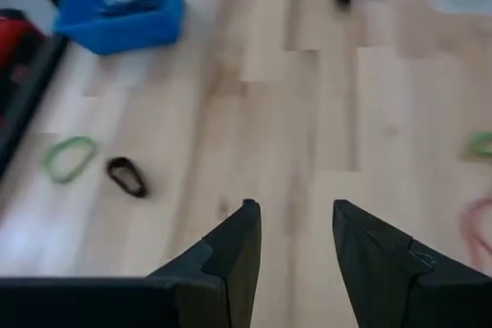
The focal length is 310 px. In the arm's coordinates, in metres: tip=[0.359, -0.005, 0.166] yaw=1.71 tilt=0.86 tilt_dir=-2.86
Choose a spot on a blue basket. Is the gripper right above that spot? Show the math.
Blue basket: at (109, 35)
Spot straight below the gripper: (316, 278)
Gap right in the image ≈ -0.234 m
Gap up in the image ≈ 0.287 m
Image right, in the arm's axes = (cos(yaw), sin(yaw)) = (cos(1.71), sin(1.71)) = (-0.139, 0.990)
Image up, in the arm's axes = (-sin(yaw), cos(yaw)) = (-0.990, -0.139)
Move = gap right × image right + gap up × image up = -0.234 × (-0.139, 0.990) + 0.287 × (-0.990, -0.139) = (-0.252, -0.272) m
Goal = tip + move = (0.359, -0.005) + (-0.252, -0.272) = (0.107, -0.277) m
Distance to move = √((-0.252)² + (-0.272)²) = 0.371 m
Lined up (within 0.02 m)? 0.371 ≥ 0.02, so no
